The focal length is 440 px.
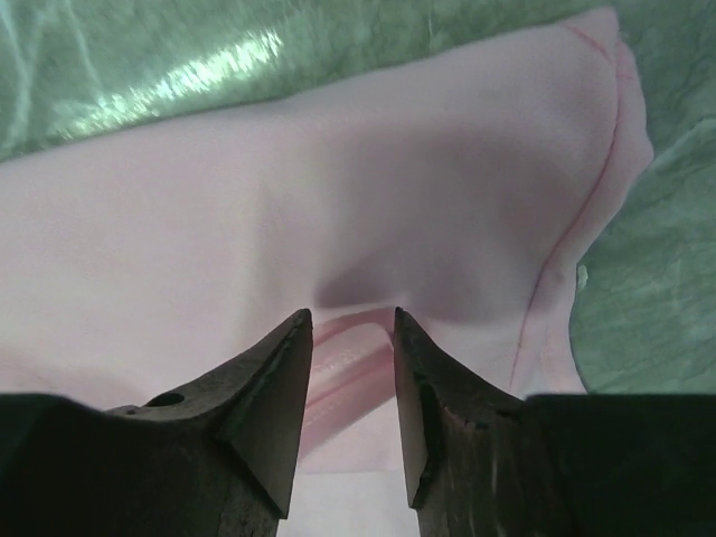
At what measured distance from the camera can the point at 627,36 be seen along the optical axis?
0.12m

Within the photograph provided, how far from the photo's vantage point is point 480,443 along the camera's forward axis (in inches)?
1.83

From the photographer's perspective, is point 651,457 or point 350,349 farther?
point 350,349

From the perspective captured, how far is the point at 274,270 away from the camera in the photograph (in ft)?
0.51

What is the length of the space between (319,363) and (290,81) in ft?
0.33

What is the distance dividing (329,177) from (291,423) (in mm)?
72

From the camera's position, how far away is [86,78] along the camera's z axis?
12.9 centimetres

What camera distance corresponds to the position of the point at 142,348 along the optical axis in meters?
0.17

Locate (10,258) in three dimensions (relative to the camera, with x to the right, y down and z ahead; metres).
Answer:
(-0.126, -0.003, 0.154)

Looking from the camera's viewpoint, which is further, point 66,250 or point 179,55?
point 66,250

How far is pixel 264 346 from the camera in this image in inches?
4.26

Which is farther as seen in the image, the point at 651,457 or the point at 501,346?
the point at 501,346

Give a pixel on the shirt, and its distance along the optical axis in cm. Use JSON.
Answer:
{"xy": [224, 224], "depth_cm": 14.7}

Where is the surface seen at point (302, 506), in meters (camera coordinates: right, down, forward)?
(-0.032, 0.120, 0.219)

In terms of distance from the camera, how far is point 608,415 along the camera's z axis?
3.3 cm

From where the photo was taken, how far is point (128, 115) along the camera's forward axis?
133 millimetres

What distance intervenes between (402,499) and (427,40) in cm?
19.6

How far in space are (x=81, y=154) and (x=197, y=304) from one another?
6.3cm
